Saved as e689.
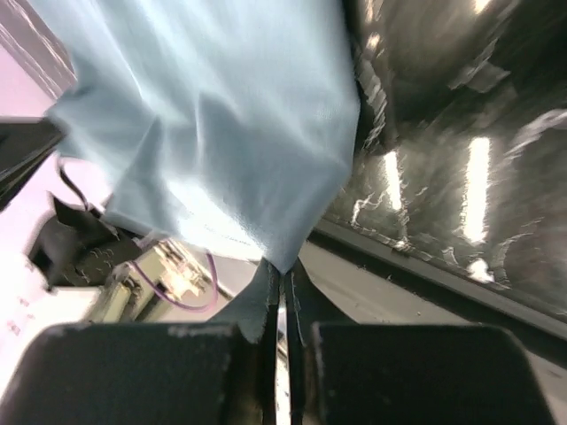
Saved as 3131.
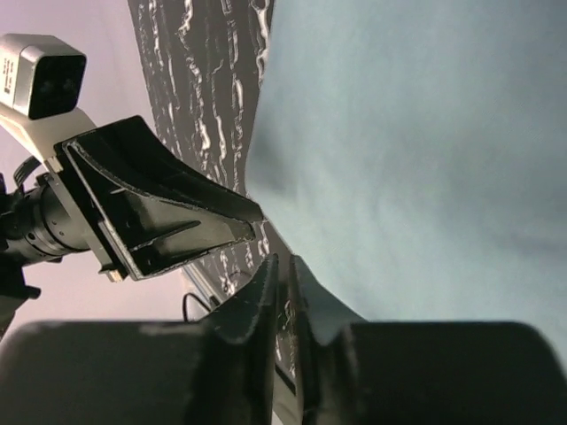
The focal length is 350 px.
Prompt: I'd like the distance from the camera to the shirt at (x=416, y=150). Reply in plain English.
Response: Its depth is about 0.166 meters.

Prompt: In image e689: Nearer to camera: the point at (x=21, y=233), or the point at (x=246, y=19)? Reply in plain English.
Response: The point at (x=246, y=19) is nearer the lens.

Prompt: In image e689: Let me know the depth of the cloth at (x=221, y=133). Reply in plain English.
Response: It's about 0.162 meters away.

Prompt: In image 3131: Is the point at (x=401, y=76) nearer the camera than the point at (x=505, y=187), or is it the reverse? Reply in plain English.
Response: The point at (x=505, y=187) is closer.

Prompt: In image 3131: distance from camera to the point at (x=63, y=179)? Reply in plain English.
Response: The camera is 0.210 meters from the point at (x=63, y=179).

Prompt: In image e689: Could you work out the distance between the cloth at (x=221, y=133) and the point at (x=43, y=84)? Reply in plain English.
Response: 0.469 meters or so.

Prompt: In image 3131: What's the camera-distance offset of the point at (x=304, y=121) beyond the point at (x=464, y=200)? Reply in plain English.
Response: Close to 0.073 meters.

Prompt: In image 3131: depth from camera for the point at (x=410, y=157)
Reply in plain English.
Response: That's 0.169 meters.

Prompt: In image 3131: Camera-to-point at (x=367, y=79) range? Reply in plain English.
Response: Depth: 0.177 meters.

